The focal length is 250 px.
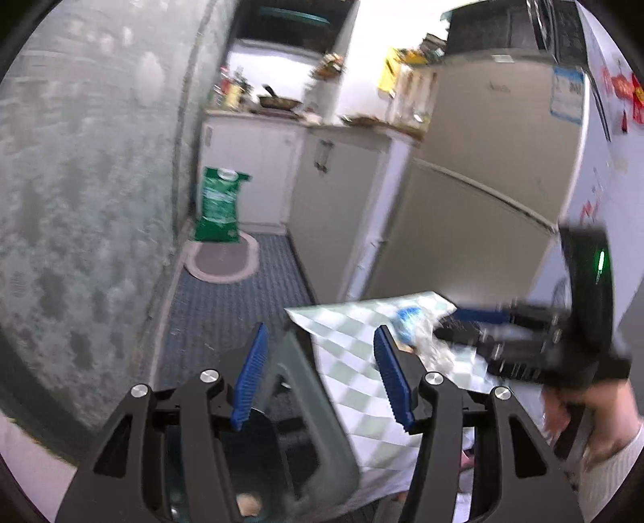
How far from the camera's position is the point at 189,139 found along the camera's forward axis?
1.048 m

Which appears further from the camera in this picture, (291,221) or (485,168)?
(291,221)

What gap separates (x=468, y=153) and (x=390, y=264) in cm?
36.5

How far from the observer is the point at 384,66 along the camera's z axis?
3.679 ft

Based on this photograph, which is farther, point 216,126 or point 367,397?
point 216,126

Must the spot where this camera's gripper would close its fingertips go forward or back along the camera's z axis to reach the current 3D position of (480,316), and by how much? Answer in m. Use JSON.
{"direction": "forward", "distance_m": 0.063}

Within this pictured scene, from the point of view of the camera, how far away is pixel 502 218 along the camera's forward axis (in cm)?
33.2

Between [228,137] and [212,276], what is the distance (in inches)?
30.66

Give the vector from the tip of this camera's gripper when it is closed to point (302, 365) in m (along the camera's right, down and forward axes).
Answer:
(-0.022, 0.091, 0.166)

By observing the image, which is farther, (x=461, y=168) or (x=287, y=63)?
(x=287, y=63)

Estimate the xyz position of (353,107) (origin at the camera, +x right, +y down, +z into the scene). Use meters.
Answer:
(0.204, -0.958, 1.260)

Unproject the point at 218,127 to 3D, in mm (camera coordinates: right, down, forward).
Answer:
(-561, -773, 1132)

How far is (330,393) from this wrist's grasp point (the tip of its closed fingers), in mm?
135

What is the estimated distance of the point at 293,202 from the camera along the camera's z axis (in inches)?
57.81

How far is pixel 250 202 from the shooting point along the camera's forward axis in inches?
56.49

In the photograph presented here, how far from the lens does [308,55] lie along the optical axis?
135.5cm

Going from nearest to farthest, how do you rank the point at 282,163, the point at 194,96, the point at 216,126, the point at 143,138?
the point at 143,138
the point at 194,96
the point at 216,126
the point at 282,163

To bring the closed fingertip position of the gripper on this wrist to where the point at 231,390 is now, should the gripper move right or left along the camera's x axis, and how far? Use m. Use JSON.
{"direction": "left", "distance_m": 0.030}

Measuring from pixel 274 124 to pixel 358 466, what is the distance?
1465 mm

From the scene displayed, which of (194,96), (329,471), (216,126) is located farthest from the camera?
(216,126)

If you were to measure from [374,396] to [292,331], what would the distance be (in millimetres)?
146

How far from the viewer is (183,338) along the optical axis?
743 mm

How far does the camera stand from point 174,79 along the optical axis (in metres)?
0.500

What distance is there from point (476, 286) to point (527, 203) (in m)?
0.180

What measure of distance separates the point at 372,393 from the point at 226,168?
138.3 cm

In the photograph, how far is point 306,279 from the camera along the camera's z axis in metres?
1.181

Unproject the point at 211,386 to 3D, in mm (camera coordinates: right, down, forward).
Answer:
(-36, 40, 70)
